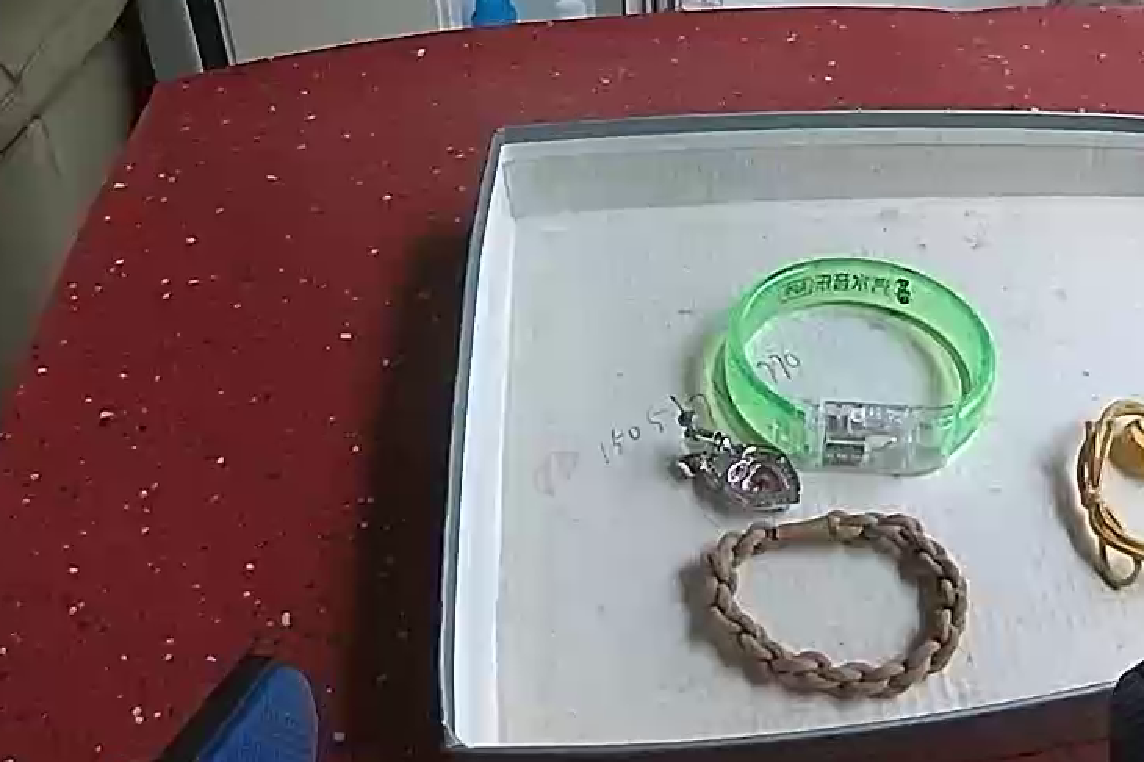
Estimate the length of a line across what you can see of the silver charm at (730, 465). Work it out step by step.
True size: about 3.3 cm
Edges: (686, 436), (794, 506)
Apparent size = sqrt((794 - 686)^2 + (506 - 436)^2) = 129 px
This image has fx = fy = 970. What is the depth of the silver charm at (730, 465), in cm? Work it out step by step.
Distance from the camera = focal length * true size / apparent size = 970 * 3.3 / 129 = 24.8 cm
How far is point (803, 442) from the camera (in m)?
0.243
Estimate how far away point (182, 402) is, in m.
0.269
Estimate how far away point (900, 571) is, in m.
0.226
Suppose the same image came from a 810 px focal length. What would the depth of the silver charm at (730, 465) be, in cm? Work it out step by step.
Distance from the camera = focal length * true size / apparent size = 810 * 3.3 / 129 = 20.7 cm
